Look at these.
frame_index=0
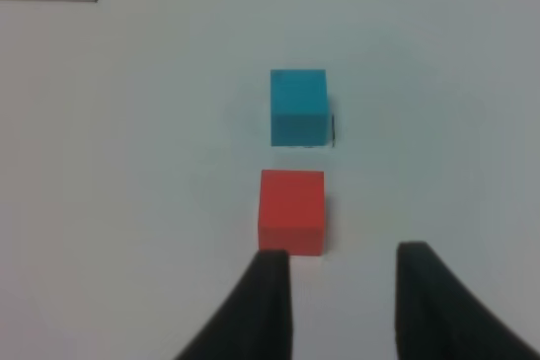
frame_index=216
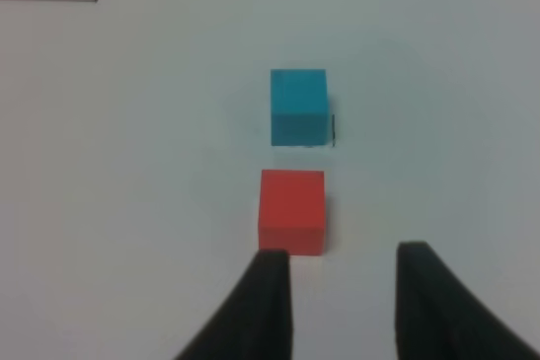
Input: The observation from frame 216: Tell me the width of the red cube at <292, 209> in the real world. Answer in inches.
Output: 1.6 inches
